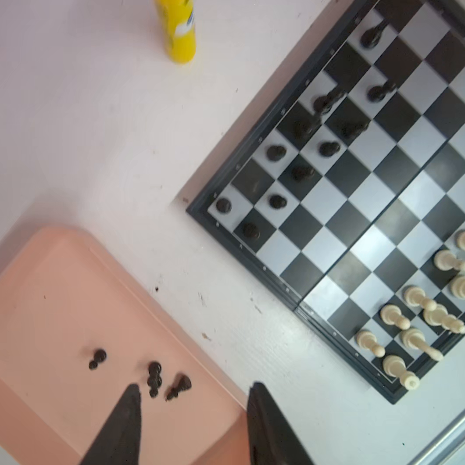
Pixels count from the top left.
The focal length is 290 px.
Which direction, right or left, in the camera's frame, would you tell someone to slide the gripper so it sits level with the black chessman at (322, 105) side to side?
right
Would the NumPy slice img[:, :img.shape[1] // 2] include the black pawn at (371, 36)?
no
